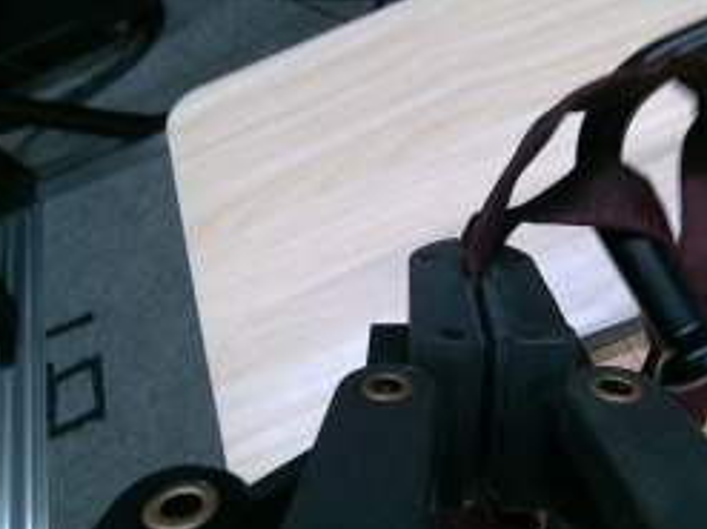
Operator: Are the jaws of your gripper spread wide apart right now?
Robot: No, the jaws are nearly closed together.
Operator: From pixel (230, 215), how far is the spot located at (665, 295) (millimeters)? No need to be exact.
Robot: about 311 mm
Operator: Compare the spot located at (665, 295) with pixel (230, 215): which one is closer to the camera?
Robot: the spot located at (665, 295)
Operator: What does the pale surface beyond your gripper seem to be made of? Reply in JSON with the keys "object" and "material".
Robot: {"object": "pale surface", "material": "wood or wood-look laminate"}
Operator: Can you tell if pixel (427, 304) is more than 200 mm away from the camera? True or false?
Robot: false
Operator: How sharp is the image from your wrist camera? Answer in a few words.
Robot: Somewhat blurry and low-resolution.
